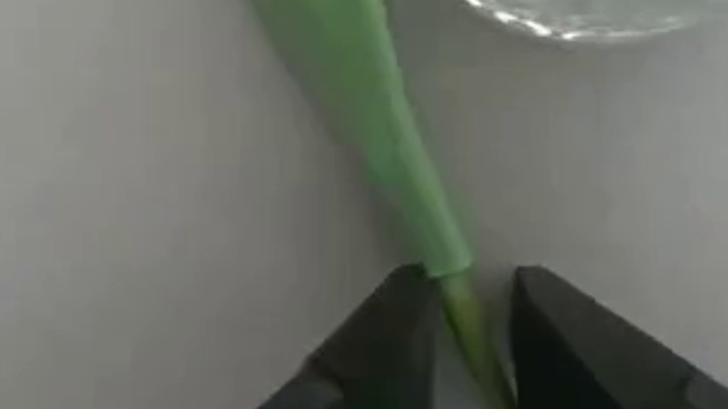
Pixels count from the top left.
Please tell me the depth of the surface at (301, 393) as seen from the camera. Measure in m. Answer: 0.068 m
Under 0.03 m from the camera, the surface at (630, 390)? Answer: no
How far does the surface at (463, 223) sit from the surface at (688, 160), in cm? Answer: 3.1 cm
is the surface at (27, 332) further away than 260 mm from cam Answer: no
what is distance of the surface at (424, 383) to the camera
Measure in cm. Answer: 8.6 cm
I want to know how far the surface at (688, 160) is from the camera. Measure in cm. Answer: 10.0 cm
